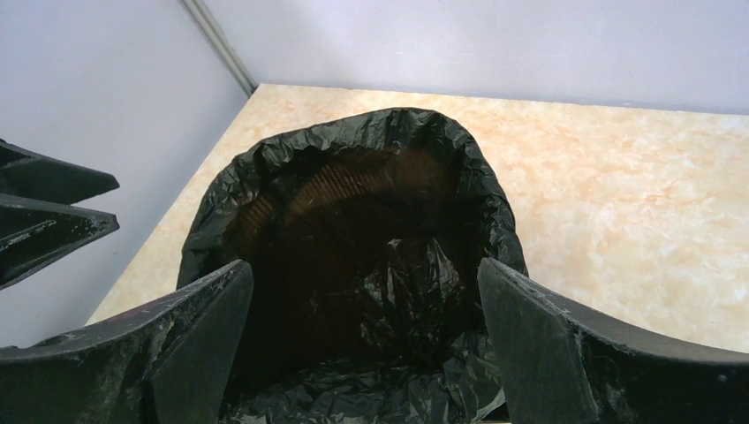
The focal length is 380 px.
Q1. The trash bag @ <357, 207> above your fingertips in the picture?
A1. Yes

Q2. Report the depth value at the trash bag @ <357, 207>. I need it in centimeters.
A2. Approx. 43.9 centimeters

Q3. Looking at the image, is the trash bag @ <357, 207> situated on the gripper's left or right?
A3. Left

